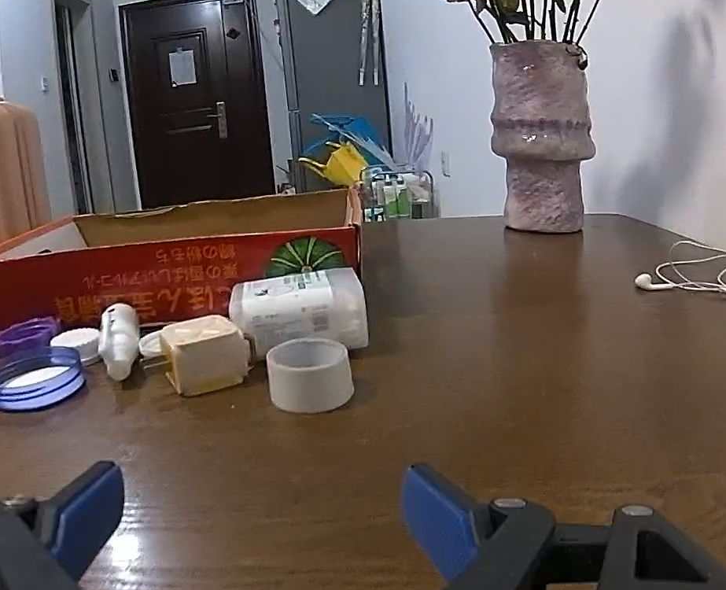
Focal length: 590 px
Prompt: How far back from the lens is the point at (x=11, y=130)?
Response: 63.7 cm

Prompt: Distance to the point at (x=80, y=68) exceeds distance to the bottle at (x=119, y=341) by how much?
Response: 333.0 cm

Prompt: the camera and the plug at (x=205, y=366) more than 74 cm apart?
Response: no

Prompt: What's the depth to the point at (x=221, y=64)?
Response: 452.0 cm

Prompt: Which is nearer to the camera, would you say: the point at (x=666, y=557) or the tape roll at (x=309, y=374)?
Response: the point at (x=666, y=557)

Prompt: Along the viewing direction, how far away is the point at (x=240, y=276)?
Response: 40.9 cm

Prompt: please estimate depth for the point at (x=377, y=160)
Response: 251.4 cm

